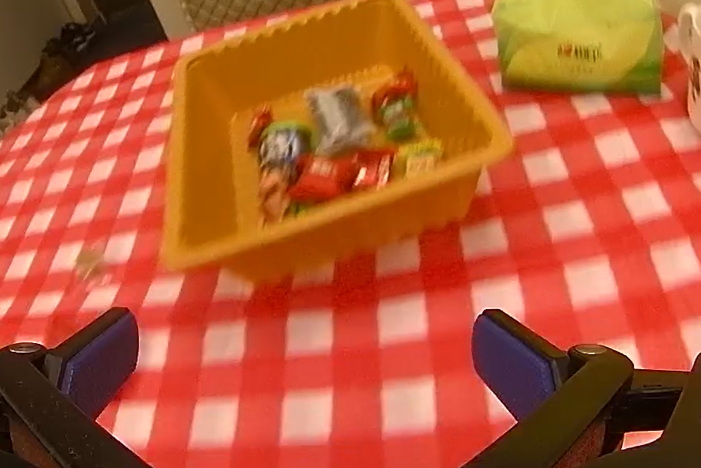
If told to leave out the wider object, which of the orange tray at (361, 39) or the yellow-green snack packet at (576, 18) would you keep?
the yellow-green snack packet
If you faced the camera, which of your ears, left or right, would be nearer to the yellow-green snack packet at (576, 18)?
left
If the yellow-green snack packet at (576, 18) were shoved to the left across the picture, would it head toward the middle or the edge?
the middle
